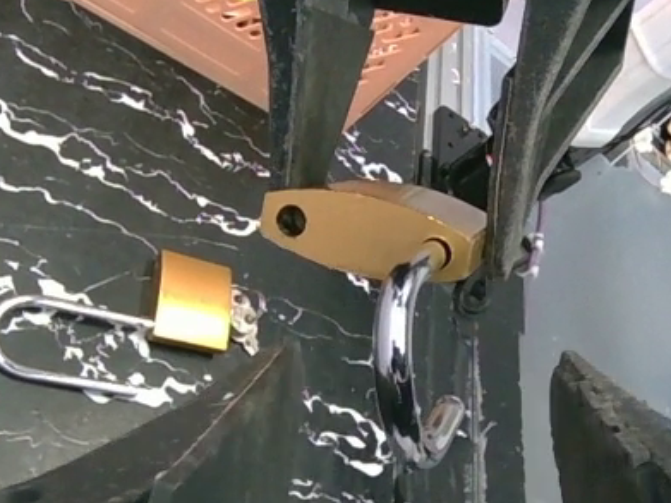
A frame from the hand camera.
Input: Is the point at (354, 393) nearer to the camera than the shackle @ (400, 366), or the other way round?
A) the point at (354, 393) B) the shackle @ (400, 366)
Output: B
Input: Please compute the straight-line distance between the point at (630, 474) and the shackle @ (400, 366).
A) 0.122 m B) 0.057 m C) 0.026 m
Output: B
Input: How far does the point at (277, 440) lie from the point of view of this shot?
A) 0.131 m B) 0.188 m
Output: A
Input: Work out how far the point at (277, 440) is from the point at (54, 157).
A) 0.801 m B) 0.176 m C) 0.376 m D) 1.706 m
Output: C
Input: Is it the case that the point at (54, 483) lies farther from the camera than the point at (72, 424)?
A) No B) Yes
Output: A
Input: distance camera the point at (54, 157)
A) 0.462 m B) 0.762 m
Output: A
